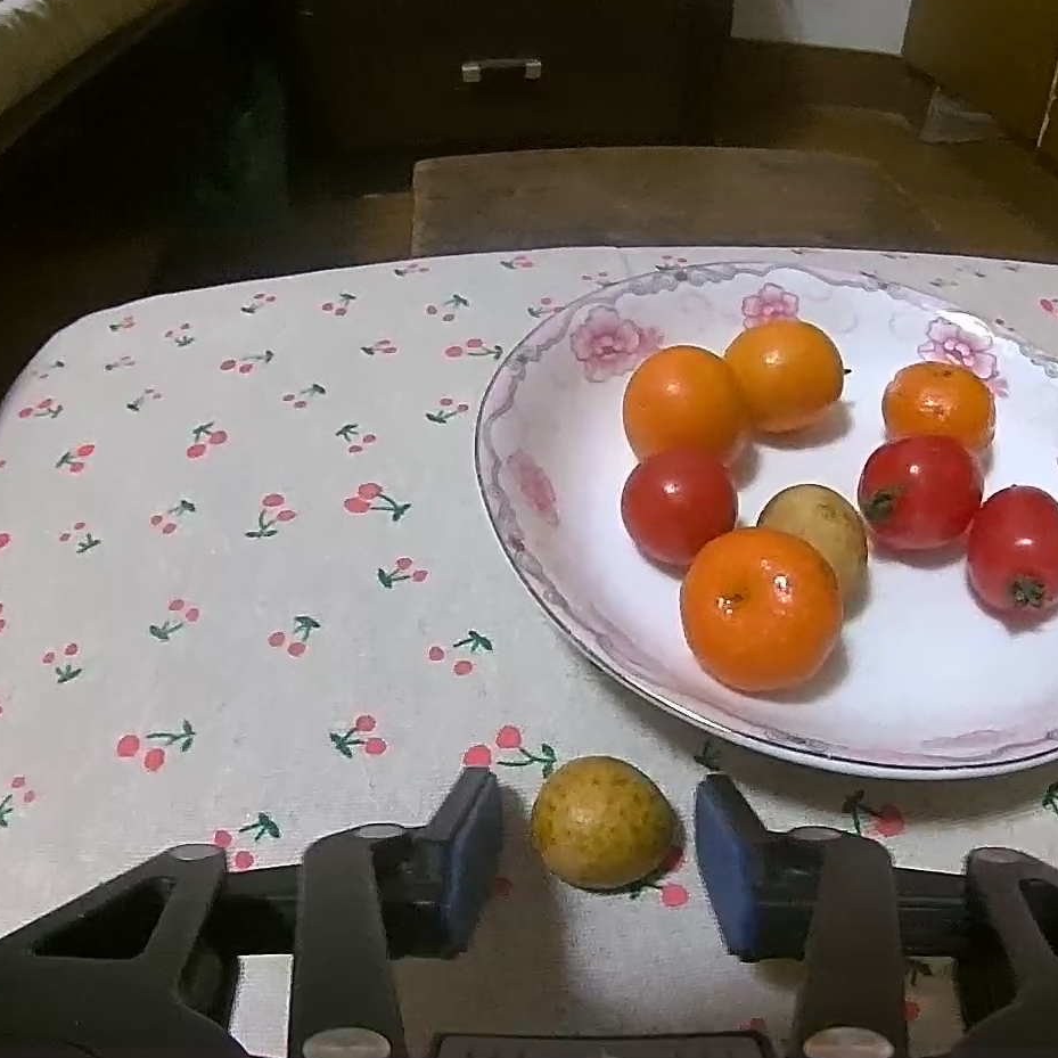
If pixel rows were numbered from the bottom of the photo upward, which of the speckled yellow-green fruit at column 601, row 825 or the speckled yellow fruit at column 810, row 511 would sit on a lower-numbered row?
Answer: the speckled yellow-green fruit
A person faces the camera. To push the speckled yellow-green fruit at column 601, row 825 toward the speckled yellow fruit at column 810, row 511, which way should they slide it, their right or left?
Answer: left
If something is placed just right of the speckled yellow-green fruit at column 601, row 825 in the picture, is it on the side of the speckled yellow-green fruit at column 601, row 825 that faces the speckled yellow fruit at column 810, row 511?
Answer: yes
